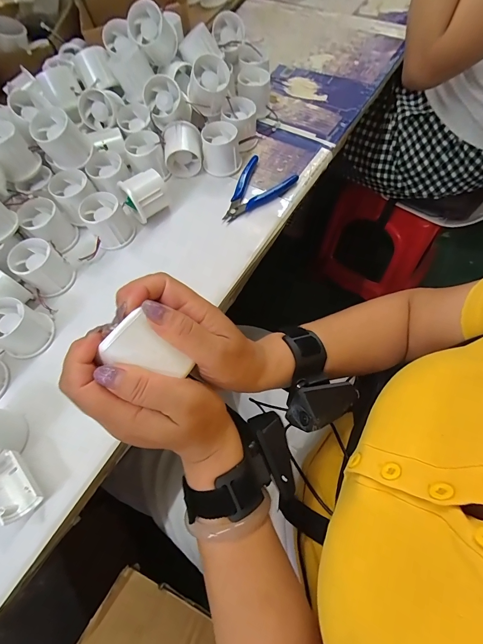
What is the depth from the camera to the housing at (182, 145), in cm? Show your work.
Opposite edges: (181, 120), (184, 178)
True span across the view ≈ 8.5 cm
Apparent span = √((184 − 181)² + (178 − 120)²) = 58 px
Focal length ≈ 310 px
Depth = focal length × true span ÷ apparent span = 310 × 8.5 ÷ 58 = 45.4 cm
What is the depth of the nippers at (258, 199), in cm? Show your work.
Opposite edges: (256, 155), (225, 221)
True span across the view ≈ 10.6 cm
Apparent span = √((256 − 225)² + (221 − 155)²) = 73 px
Depth = focal length × true span ÷ apparent span = 310 × 10.6 ÷ 73 = 45.0 cm
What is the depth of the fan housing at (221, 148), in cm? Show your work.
Opposite edges: (221, 120), (221, 177)
True span across the view ≈ 8.3 cm
Apparent span = 177 − 120 = 57 px
Depth = focal length × true span ÷ apparent span = 310 × 8.3 ÷ 57 = 45.1 cm
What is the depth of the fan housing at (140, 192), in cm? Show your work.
Opposite edges: (128, 178), (146, 222)
True span across the view ≈ 6.4 cm
Apparent span = √((146 − 128)² + (222 − 178)²) = 48 px
Depth = focal length × true span ÷ apparent span = 310 × 6.4 ÷ 48 = 41.3 cm
